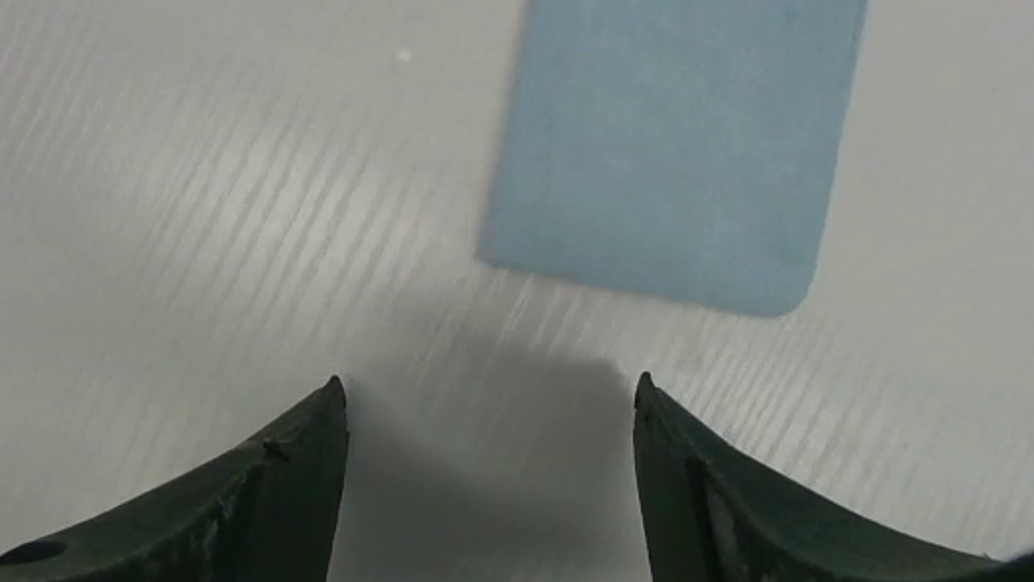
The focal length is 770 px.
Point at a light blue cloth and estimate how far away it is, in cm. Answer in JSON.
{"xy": [696, 8], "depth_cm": 15.5}
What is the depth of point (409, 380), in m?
0.153
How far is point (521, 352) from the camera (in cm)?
15.4
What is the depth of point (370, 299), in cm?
15.2
